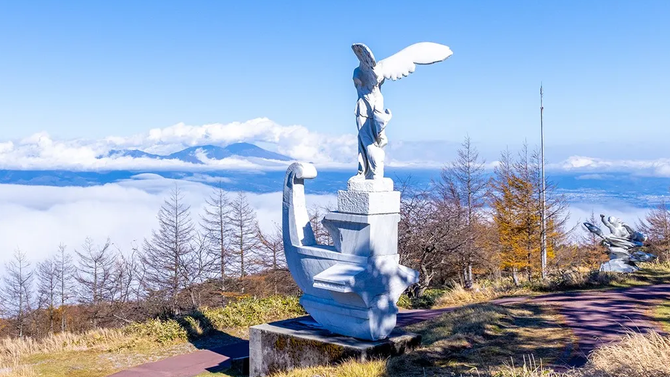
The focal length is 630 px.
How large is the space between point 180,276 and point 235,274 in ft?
10.9

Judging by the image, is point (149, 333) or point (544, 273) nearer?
point (149, 333)

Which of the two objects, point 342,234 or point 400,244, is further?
point 400,244

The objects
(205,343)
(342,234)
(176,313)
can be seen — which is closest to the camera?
(342,234)

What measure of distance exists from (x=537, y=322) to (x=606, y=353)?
208 inches

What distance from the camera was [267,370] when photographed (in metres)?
9.58

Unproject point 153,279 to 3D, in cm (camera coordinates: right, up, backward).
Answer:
(-1073, -542, -3641)

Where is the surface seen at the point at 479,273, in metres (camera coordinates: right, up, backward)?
(6.08, -3.67, -30.23)

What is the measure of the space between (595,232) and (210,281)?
20.5 metres

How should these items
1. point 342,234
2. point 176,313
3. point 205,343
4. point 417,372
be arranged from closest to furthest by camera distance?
point 417,372
point 342,234
point 205,343
point 176,313

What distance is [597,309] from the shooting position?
466 inches

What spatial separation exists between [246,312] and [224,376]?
4897 millimetres

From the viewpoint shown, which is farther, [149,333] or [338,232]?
[149,333]

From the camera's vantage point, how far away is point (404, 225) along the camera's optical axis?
20704 millimetres

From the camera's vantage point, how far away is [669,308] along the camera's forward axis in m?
11.7

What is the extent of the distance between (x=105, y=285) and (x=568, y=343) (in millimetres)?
39832

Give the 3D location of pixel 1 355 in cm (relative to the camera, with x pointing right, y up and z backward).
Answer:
(-706, -360, -1271)

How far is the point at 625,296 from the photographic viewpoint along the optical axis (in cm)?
1310

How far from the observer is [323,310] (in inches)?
394

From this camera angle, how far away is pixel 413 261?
2057 cm

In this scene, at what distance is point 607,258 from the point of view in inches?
1191

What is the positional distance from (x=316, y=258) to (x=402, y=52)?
3424 millimetres

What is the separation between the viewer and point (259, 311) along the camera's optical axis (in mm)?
14831
